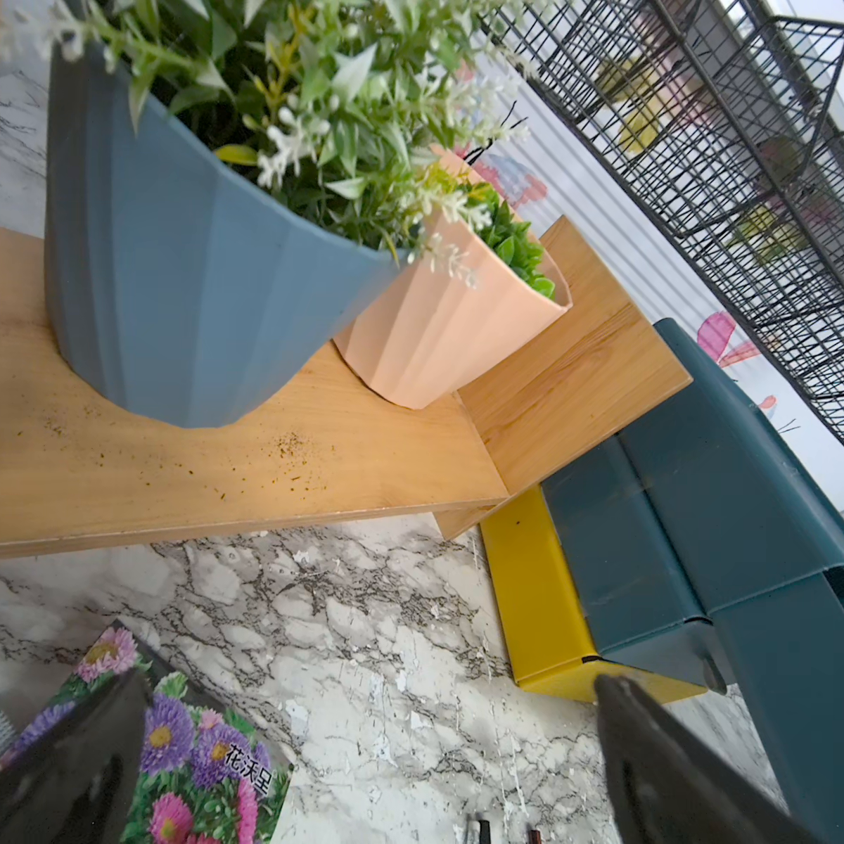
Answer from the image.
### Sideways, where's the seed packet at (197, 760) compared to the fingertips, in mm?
Just about 73 millimetres to the left.

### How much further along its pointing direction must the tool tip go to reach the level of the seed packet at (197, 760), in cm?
6.0 centimetres.

